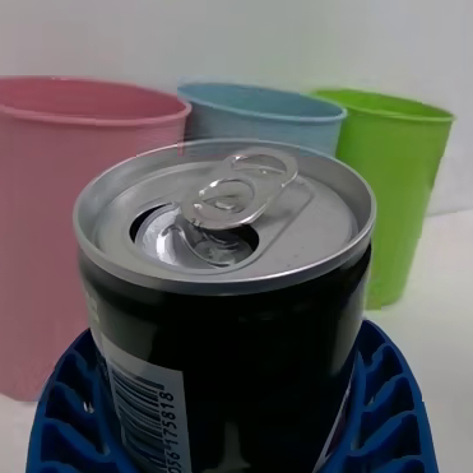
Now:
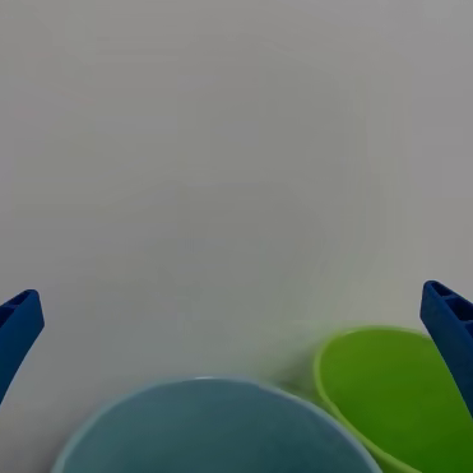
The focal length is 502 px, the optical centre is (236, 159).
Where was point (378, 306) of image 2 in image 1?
[356, 78]
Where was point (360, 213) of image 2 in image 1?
[343, 5]
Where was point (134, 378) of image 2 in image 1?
[207, 79]
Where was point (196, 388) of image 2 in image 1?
[243, 87]
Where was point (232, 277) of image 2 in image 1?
[263, 28]
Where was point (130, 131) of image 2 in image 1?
out of view
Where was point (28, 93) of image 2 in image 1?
out of view
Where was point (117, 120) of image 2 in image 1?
out of view
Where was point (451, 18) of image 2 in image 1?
out of view
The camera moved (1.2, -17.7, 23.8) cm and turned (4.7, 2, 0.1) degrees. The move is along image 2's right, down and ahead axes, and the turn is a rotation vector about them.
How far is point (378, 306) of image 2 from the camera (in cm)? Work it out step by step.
In image 1: (356, 78)
Lens distortion: small
Without the rotation = (356, 78) rotated by (-4.7, -2, -0.1) degrees = (336, 120)
Shift in y = 120 - 306 = -186 px
Pixels from centre = 120 - 159 = -39 px
Depth = (focal length · move down - pixels from centre · move ahead) / shift = (502 · (-17.7) - (-39) · 23.8) / (-186) = (-8885.4 - (-928.2)) / (-186) = -7957.2 / (-186) = 42.8 cm
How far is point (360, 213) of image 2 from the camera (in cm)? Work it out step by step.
In image 1: (343, 5)
Lens distortion: small
Without the rotation = (343, 5) rotated by (-4.7, -2, -0.1) degrees = (323, 50)
Shift in y = 50 - 213 = -163 px
Pixels from centre = 50 - 159 = -109 px
Depth = (focal length · move down - pixels from centre · move ahead) / shift = (502 · (-17.7) - (-109) · 23.8) / (-163) = (-8885.4 - (-2594.2)) / (-163) = -6291.2 / (-163) = 38.6 cm
